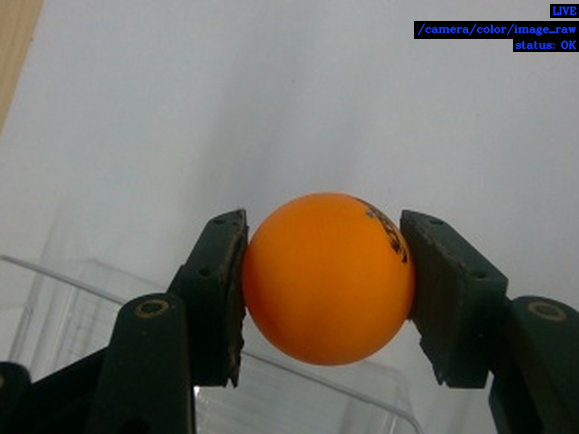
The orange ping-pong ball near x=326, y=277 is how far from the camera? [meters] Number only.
0.070
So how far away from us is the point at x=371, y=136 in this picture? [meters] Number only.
0.269
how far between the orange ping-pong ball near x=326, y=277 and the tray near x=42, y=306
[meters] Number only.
0.328
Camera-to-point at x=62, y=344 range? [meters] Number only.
0.307
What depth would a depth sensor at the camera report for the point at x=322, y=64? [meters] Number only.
0.283
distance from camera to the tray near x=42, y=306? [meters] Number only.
0.317
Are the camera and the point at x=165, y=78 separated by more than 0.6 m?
no
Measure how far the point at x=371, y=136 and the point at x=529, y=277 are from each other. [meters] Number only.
0.133
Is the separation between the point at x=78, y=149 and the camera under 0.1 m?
no
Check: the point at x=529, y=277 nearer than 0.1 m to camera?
no
